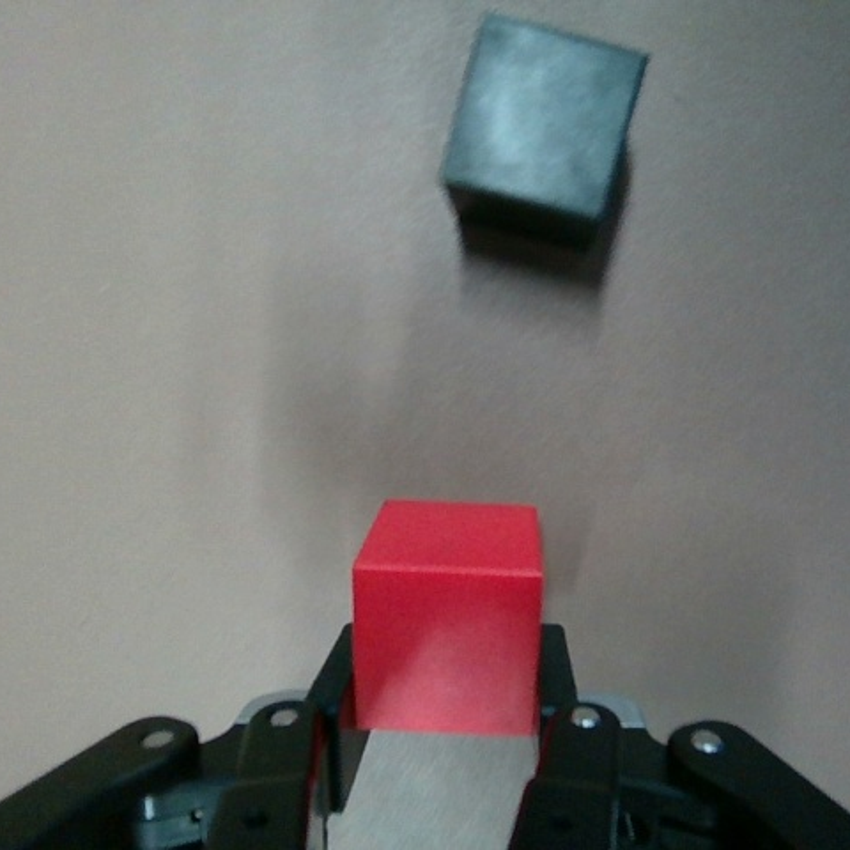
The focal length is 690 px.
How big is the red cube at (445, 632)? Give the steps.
Actual span ≈ 4.8 cm
Opposite edges: (442, 730), (450, 504)
Span in the image = sqrt((450 - 442)^2 + (730 - 504)^2) = 226 px
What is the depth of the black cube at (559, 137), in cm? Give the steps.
Actual span ≈ 3.6 cm
Opposite edges: (457, 113), (622, 152)
Span in the image = sqrt((622 - 457)^2 + (152 - 113)^2) = 170 px
Depth = focal length * actual span / span in the image = 690 * 3.6 / 170 = 14.6 cm
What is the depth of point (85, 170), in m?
0.189
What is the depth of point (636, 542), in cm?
18.7
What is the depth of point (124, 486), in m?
0.196
